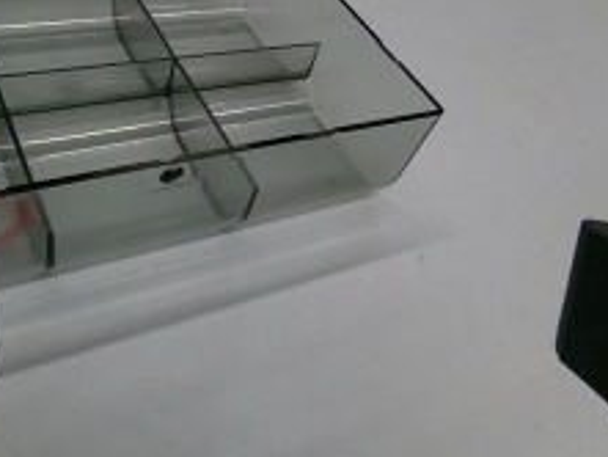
Of the two, the spot at (353, 28) and the spot at (298, 375), the one nearest the camera is the spot at (298, 375).
The distance from the camera to the spot at (56, 373) comes out to 14.5 cm.
The image puts the spot at (507, 227) at a depth of 23.3 cm.
The distance between the lens and the spot at (188, 257) is 18.0 cm.
